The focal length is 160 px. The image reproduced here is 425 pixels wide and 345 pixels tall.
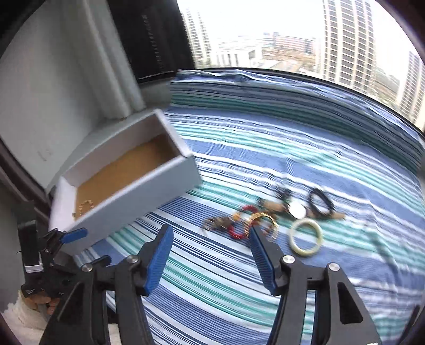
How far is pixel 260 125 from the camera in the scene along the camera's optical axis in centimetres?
50.5

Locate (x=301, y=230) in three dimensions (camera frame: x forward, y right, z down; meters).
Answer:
(0.291, 0.189, 0.098)

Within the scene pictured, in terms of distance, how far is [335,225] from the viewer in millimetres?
274

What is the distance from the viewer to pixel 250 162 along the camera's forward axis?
419mm

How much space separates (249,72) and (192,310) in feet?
2.581

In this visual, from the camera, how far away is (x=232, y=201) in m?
0.362

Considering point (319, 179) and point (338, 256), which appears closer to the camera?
point (338, 256)

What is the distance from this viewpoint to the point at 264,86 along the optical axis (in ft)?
1.559

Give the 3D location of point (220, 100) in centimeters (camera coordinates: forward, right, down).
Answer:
(58.7, 4.0, -32.5)

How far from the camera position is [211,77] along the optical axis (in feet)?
1.860

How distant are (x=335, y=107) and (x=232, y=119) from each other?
381 mm

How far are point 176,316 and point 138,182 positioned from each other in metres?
0.282

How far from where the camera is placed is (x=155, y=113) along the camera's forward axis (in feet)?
1.604

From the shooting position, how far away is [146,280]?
2.54 inches

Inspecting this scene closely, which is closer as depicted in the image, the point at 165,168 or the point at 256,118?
the point at 165,168

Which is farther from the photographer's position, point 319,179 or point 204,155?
point 204,155

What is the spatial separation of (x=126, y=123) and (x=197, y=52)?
511 mm
